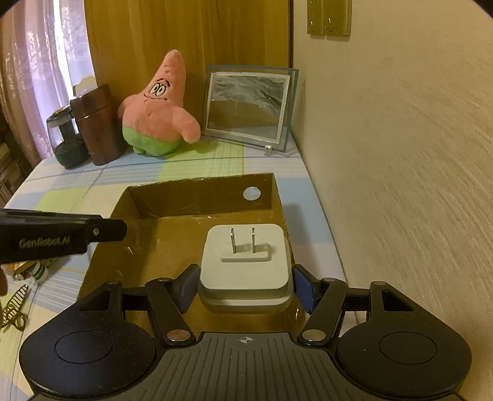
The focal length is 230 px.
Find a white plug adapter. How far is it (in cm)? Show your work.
Pixel: (245, 274)
Edges: (201, 269), (291, 267)
Span in pixels = sqrt((291 - 201)^2 + (269 - 267)^2) = 90 px
Real span ≈ 5.1 cm
Distance from the camera = focal length * real span / span in pixels = 230 * 5.1 / 90 = 13.0 cm
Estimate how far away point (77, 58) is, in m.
0.960
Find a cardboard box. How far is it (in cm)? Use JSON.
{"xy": [168, 217], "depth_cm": 34.6}
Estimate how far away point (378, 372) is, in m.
0.038
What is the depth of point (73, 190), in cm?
43.8
